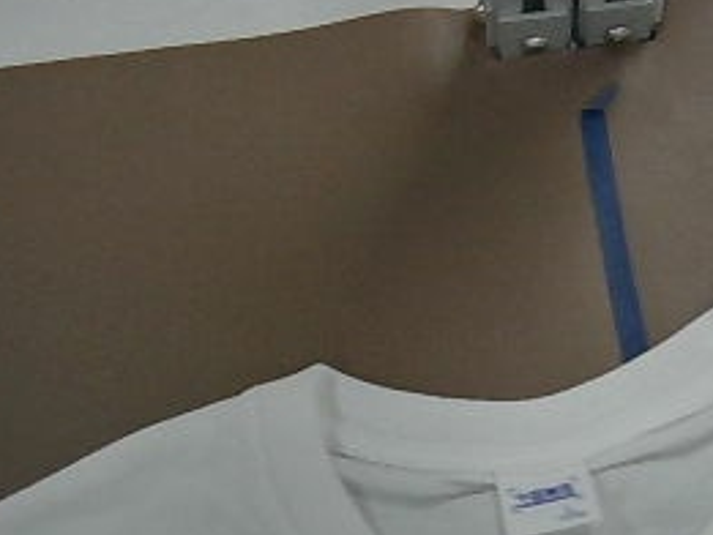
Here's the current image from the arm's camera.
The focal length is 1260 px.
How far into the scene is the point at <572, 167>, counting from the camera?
~472 mm.
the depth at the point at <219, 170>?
~492 mm.
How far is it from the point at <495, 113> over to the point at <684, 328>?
~116 mm.
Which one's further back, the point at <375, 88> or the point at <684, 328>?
The point at <375, 88>.
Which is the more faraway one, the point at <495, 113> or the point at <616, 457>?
The point at <495, 113>.
